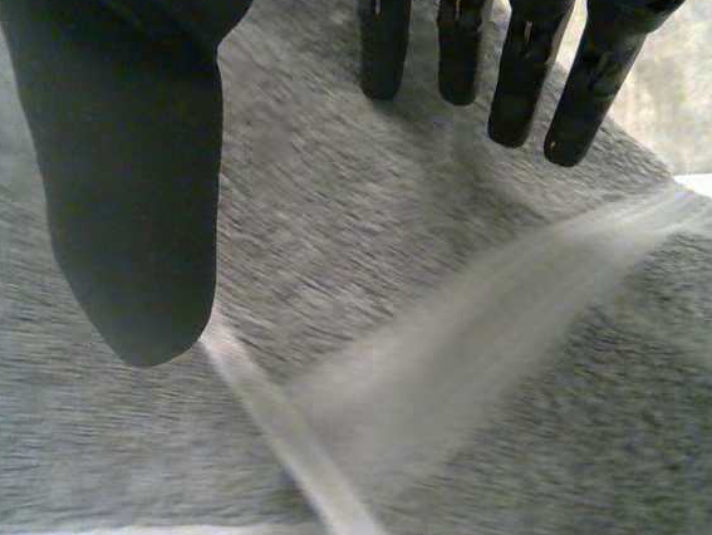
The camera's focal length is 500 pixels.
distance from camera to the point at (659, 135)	0.518m
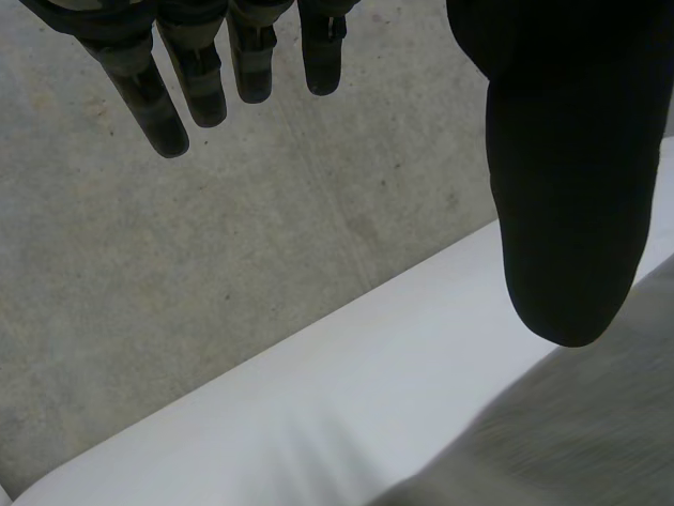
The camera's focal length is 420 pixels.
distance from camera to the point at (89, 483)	0.484m
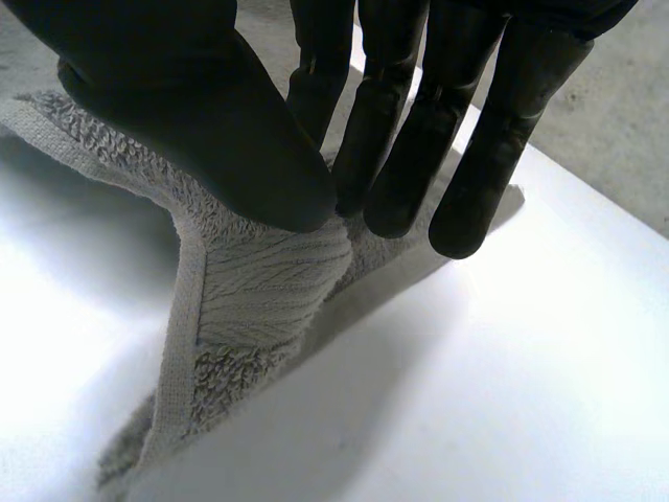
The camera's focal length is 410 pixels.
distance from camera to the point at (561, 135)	0.564m
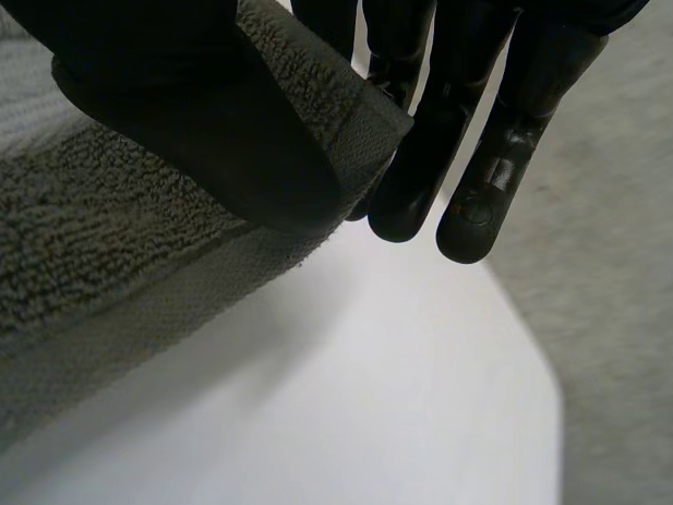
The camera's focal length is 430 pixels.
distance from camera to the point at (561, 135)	0.497m
